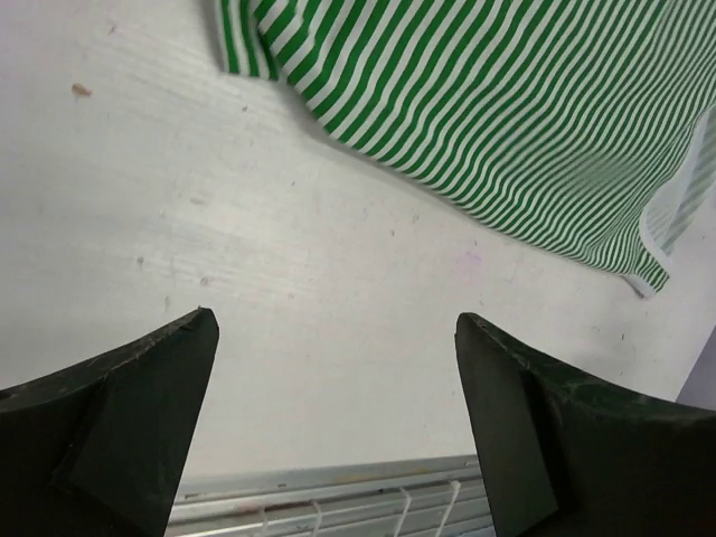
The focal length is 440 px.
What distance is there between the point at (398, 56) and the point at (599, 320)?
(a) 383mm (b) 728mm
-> a
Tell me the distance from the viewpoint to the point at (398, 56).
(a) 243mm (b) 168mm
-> a
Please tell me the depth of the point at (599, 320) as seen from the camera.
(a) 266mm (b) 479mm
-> b
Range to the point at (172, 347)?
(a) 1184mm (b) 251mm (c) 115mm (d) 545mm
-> c
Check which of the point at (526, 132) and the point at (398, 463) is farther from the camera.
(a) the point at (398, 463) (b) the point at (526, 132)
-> a
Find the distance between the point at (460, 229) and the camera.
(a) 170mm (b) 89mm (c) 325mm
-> c
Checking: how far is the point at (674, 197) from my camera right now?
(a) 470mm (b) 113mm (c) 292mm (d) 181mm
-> a
